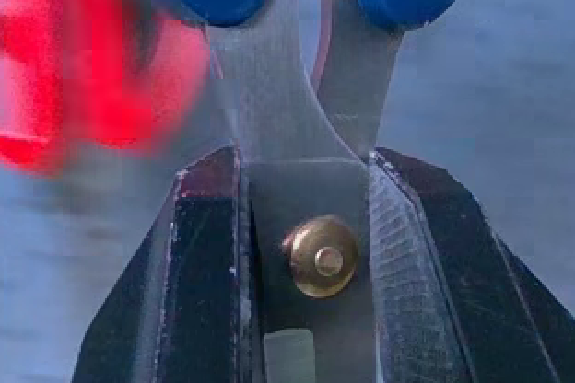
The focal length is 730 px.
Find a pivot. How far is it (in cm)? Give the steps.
Pixel: (321, 255)
Endpoints: (313, 218), (333, 295)
Span in the image = sqrt((333 - 313)**2 + (295 - 218)**2) = 80 px
Physical span ~ 1.0 cm
Distance = focal length * physical span / span in the image = 730 * 1.0 / 80 = 9.1 cm
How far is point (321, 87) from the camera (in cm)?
9.4
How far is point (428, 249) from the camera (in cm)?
7.4
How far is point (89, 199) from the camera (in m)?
0.271
